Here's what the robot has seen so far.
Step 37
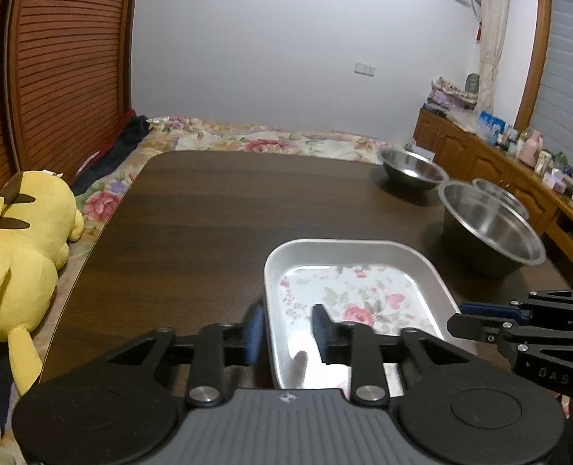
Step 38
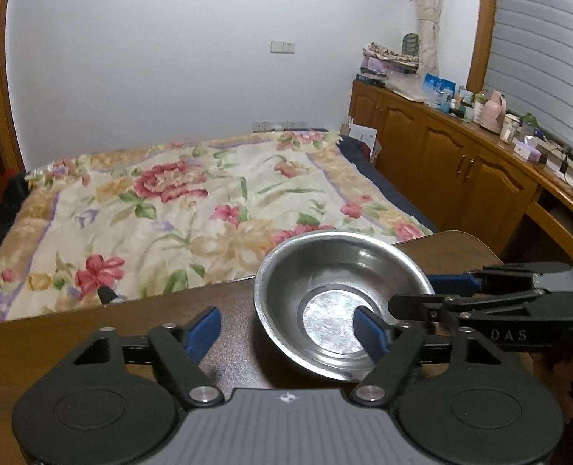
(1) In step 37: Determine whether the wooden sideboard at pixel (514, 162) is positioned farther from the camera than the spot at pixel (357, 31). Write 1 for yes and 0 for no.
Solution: 0
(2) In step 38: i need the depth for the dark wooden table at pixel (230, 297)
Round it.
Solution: It's about 22 centimetres away.
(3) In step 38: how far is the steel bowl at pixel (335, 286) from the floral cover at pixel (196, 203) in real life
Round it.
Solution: Estimated: 67 centimetres.
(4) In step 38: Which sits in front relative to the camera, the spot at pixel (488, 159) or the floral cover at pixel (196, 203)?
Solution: Looks like the floral cover at pixel (196, 203).
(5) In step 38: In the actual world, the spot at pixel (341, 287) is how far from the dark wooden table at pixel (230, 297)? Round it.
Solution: About 9 centimetres apart.
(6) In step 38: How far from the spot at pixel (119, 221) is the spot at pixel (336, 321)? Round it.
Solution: Around 73 centimetres.
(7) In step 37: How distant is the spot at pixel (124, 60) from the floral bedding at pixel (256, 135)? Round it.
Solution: It comes to 78 centimetres.
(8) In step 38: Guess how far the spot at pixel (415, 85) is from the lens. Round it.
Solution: I'd say 155 centimetres.
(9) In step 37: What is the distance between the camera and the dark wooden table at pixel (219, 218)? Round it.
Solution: About 30 centimetres from the camera.
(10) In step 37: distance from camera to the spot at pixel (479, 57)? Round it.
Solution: Roughly 169 centimetres.
